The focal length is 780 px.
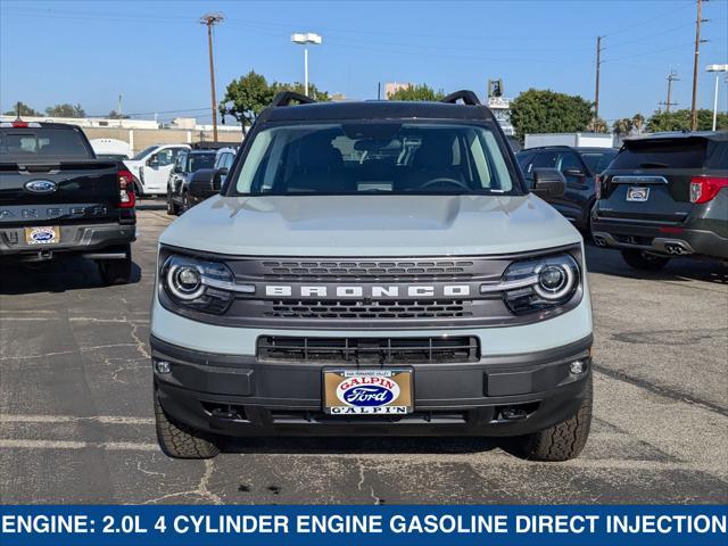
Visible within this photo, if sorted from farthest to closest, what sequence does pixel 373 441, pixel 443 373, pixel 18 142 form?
pixel 18 142
pixel 373 441
pixel 443 373

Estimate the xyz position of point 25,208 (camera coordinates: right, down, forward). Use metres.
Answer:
(-3.47, -0.66, 8.03)

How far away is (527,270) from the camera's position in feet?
10.5

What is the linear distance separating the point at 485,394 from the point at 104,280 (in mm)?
7326

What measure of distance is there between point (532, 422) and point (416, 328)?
2.22ft

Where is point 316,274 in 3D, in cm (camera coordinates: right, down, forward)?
(-19, 1, 312)

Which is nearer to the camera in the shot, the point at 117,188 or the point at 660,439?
the point at 660,439

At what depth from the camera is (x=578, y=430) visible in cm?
372

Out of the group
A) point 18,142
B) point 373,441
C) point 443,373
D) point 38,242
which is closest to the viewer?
point 443,373

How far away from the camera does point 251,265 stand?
3.17 m

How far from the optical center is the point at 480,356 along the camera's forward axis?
3104 millimetres

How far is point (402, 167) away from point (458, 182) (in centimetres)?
34

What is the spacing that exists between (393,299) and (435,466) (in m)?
1.19

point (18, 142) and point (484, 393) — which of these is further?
point (18, 142)

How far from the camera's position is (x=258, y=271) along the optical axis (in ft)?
10.4

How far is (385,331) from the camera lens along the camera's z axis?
3092mm

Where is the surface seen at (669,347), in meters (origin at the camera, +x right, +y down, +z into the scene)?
(2.49, 0.61, 6.39)

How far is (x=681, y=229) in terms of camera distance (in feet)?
28.9

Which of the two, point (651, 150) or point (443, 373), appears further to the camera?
point (651, 150)

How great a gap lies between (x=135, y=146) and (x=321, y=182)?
76858 millimetres

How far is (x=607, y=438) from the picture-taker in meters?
4.28

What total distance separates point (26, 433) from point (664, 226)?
718 cm

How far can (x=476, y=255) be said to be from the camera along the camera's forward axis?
10.3 ft
